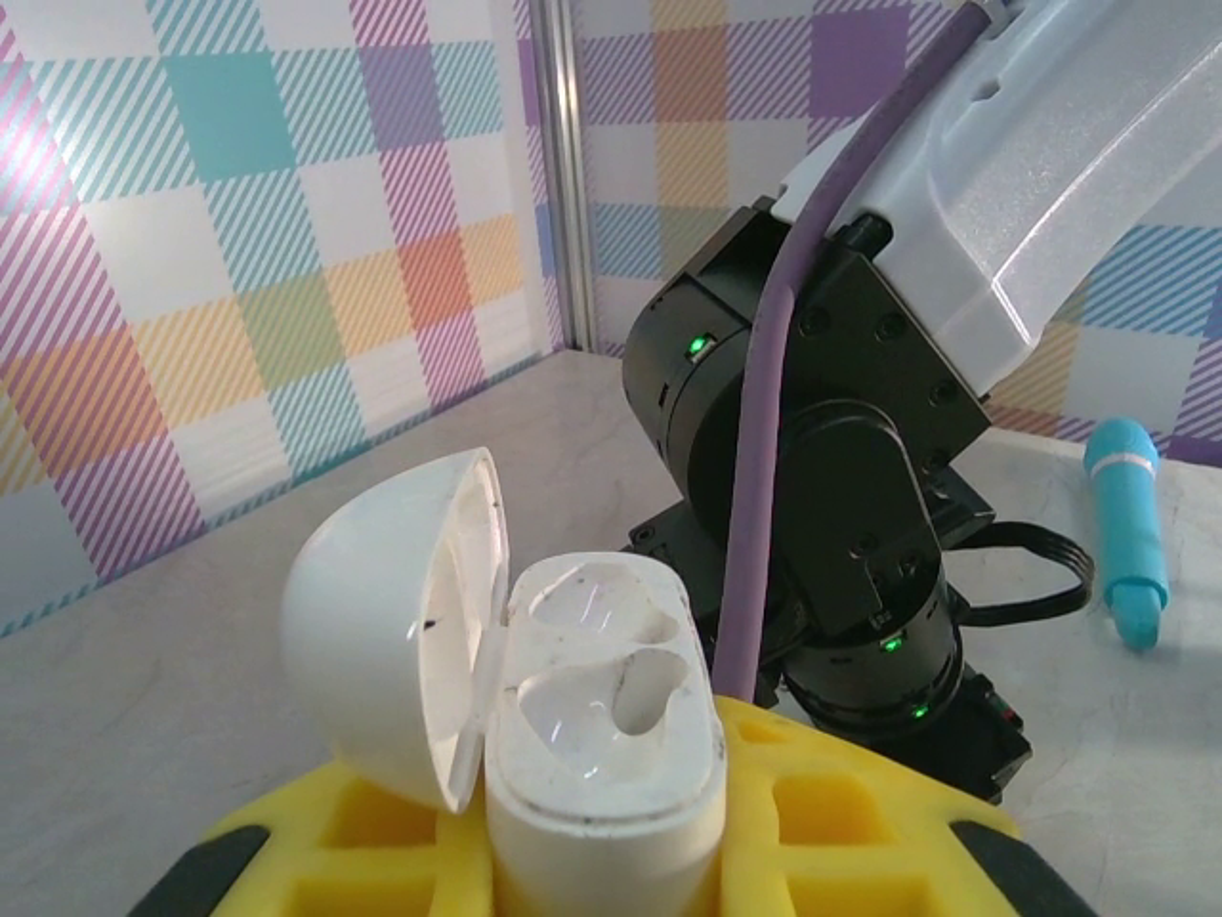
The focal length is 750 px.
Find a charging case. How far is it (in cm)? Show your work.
Pixel: (602, 717)
Edges: (334, 514), (714, 848)
Span in pixels = sqrt((714 - 334)**2 + (848 - 514)**2) = 506 px
True span ~ 4.3 cm
Distance = focal length * true span / span in pixels = 750 * 4.3 / 506 = 6.4 cm
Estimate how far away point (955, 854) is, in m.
0.06
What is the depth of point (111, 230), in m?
0.54
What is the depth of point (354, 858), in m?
0.06
